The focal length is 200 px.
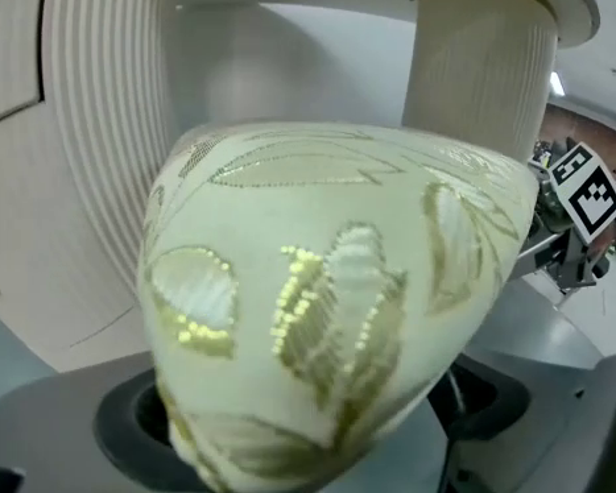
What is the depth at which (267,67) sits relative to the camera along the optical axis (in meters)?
0.440

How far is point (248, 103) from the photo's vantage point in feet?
1.592

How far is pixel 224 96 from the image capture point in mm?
451

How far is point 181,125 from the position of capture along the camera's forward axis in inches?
17.70

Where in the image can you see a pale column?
(480,57)
